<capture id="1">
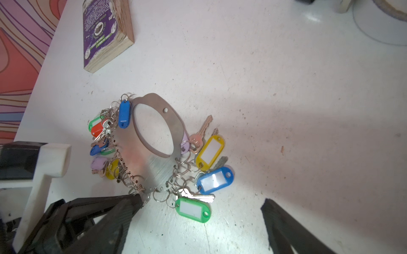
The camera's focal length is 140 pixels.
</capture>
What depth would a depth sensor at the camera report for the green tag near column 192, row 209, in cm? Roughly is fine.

18

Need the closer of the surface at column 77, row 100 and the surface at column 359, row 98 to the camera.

surface at column 359, row 98

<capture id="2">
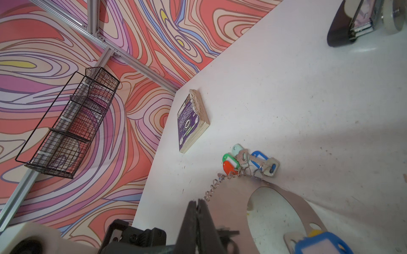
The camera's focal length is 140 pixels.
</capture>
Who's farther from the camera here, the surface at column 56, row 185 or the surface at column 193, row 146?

surface at column 56, row 185

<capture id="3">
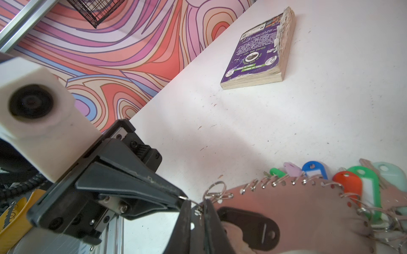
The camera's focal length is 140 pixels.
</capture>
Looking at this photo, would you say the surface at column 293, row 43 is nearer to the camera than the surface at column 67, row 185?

No.

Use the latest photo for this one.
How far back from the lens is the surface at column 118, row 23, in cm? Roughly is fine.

48

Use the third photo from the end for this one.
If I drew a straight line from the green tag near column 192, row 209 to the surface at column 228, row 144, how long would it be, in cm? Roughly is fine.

9

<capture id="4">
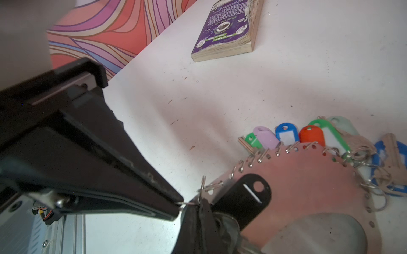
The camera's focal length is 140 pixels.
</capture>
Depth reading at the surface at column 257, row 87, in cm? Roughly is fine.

23

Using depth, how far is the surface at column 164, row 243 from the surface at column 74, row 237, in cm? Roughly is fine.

17

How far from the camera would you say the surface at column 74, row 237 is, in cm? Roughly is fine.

23

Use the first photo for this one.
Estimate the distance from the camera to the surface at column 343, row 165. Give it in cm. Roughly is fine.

14

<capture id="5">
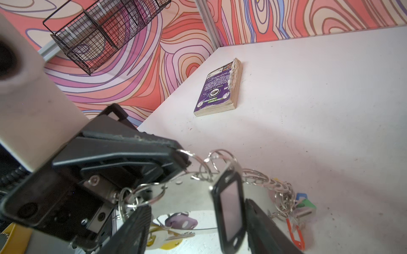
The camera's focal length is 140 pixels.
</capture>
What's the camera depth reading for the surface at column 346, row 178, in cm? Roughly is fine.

19

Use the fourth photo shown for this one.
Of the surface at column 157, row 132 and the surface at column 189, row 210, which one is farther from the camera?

surface at column 157, row 132

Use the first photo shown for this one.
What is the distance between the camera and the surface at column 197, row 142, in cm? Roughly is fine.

20

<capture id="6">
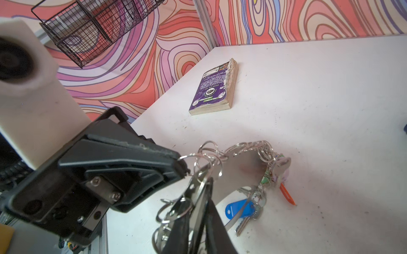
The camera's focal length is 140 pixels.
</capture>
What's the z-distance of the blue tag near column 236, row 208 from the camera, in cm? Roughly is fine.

22

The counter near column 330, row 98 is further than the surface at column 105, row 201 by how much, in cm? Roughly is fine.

16

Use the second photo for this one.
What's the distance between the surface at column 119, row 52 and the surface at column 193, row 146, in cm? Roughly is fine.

60

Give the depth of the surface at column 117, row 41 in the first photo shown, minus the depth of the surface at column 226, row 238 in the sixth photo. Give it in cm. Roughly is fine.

22

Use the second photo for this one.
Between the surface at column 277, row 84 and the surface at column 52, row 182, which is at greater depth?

surface at column 52, row 182

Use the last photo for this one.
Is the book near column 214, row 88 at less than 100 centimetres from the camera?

Yes.

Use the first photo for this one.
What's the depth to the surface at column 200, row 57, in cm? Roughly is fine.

22

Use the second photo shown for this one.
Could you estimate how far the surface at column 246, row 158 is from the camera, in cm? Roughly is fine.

26

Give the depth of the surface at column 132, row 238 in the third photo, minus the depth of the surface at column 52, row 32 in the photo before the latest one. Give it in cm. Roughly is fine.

-20

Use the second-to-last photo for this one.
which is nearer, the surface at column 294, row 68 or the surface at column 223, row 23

surface at column 294, row 68

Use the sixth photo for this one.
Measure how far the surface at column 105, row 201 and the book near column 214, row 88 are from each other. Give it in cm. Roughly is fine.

39

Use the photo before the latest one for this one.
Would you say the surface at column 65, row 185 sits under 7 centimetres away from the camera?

No.

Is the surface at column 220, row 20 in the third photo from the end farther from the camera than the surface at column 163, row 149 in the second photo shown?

No.

